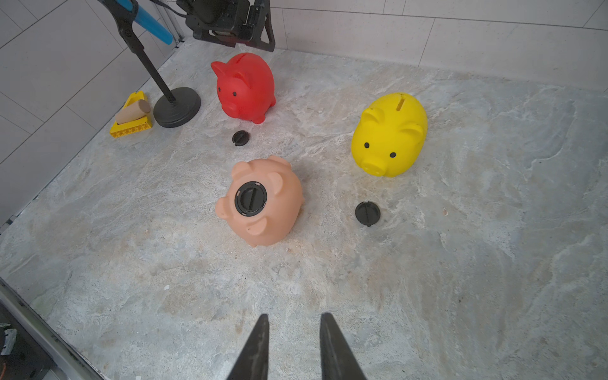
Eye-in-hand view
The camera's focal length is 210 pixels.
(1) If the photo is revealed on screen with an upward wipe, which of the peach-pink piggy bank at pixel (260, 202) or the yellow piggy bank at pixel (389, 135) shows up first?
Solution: The peach-pink piggy bank
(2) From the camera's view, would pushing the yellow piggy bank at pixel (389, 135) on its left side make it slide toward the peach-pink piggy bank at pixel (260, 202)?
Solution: No
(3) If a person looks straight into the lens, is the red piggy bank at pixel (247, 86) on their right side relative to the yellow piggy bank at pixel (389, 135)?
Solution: Yes
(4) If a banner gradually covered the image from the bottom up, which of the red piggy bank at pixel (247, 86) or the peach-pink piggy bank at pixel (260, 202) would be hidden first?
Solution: The peach-pink piggy bank
